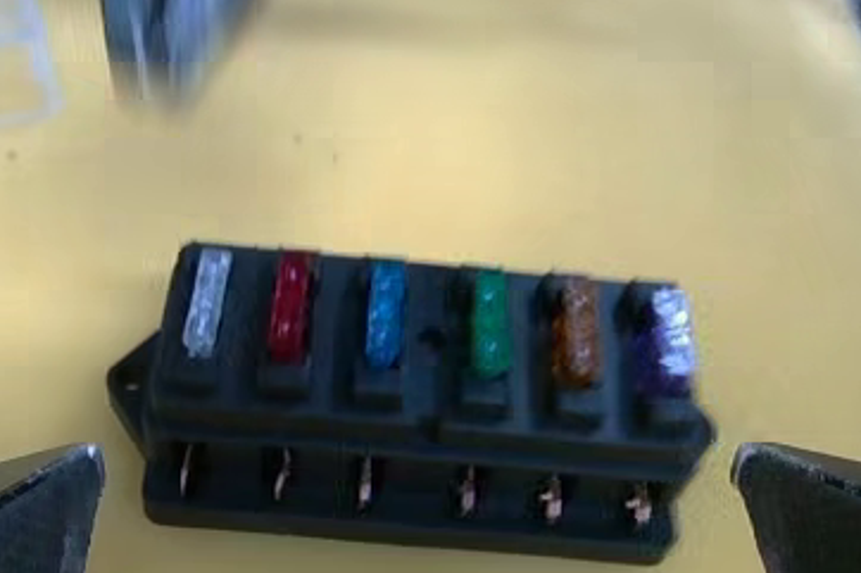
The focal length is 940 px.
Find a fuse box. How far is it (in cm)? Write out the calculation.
Location: (315, 393)
Endpoints: (110, 377), (712, 427)
Apparent span = sqrt((712 - 110)^2 + (427 - 377)^2) = 604 px
Physical span: about 10.5 cm
Distance = focal length * physical span / apparent span = 940 * 10.5 / 604 = 16.3 cm
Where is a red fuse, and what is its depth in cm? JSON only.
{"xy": [293, 279], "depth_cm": 15.7}
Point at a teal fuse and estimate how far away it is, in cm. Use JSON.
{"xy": [488, 286], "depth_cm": 15.6}
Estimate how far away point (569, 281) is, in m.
0.158
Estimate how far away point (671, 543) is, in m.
0.161
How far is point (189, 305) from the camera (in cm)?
15.7
